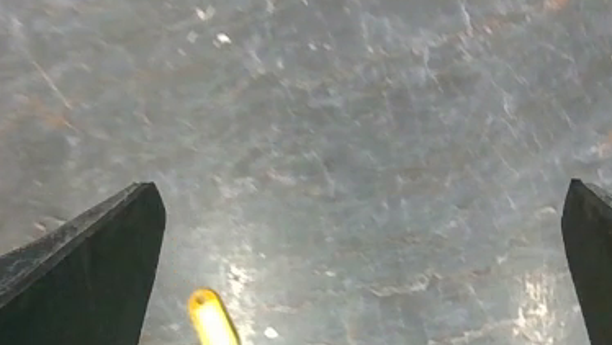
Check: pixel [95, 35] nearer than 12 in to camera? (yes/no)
no
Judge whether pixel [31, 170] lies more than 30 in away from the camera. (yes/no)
no
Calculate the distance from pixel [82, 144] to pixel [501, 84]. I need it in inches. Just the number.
11.6
